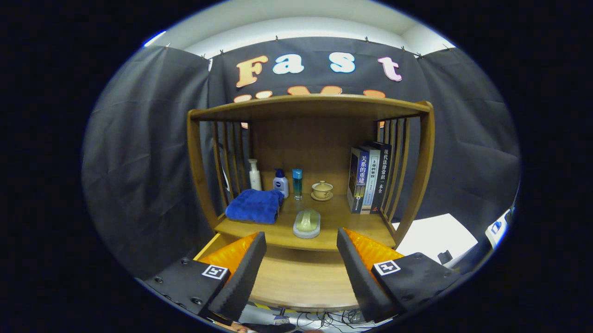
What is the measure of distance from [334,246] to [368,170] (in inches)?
11.00

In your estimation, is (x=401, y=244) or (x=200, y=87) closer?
(x=401, y=244)

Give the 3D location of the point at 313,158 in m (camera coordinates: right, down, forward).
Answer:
(0.056, -0.048, 0.654)

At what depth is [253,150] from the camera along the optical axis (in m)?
0.697

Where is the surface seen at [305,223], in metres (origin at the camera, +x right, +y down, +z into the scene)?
(0.015, 0.186, 0.409)

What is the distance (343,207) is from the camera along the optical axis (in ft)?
1.807

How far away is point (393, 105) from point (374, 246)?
28.9 cm

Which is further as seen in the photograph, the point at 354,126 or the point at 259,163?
the point at 259,163

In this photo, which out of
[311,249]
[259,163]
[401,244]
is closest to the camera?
[311,249]

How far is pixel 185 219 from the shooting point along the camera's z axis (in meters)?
0.769

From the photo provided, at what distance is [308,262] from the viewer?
1.284 feet

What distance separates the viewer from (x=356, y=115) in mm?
456

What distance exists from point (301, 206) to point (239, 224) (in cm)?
25.6

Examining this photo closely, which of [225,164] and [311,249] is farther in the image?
[225,164]

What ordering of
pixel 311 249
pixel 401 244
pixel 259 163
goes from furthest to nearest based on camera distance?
pixel 259 163 > pixel 401 244 > pixel 311 249

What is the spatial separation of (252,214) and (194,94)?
1.172m

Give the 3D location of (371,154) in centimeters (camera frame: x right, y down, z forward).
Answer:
(22.0, -4.7, 42.4)

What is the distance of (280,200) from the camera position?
21.56 inches

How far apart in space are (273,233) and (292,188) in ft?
1.059

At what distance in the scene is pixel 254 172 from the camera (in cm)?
62.2

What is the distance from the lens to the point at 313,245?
0.349m

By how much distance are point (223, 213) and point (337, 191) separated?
1.638 ft

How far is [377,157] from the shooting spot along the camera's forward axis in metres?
0.420
